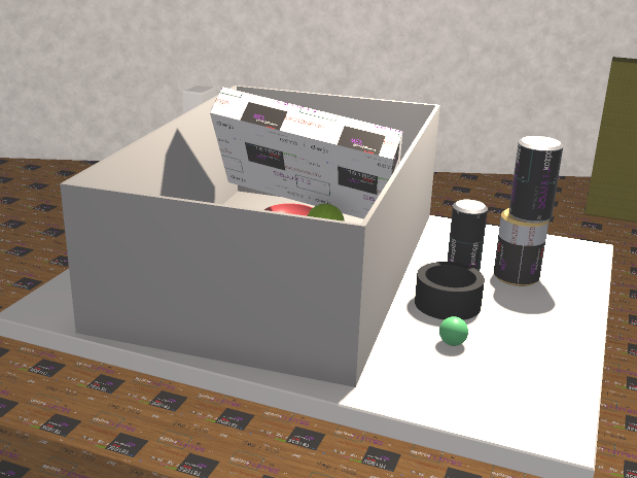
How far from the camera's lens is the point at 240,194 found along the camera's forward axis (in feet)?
5.228

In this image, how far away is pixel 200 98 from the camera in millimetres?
2627

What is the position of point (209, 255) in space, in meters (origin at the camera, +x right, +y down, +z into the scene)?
(-0.136, 0.021, 0.978)

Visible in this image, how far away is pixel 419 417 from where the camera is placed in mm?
938

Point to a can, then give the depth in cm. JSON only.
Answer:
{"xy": [535, 178], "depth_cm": 118.5}

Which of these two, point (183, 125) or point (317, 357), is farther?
point (183, 125)

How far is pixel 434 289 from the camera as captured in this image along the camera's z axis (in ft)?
3.752

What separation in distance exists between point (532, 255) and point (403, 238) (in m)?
0.206

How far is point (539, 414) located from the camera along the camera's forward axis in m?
0.952

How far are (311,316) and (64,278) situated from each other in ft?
1.562

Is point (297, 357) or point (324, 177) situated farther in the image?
point (324, 177)

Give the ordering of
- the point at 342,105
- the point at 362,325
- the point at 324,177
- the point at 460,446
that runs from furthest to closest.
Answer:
the point at 342,105 → the point at 324,177 → the point at 362,325 → the point at 460,446

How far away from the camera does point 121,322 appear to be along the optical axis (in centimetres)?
105.8

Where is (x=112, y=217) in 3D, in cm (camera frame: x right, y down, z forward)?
(-26.2, -2.7, 99.7)

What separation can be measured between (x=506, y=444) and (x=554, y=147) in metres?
0.477

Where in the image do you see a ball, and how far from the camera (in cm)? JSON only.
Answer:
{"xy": [453, 331], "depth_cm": 106.7}

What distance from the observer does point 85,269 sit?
1.041 meters

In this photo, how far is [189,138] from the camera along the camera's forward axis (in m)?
1.346

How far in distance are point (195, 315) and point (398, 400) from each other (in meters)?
0.282
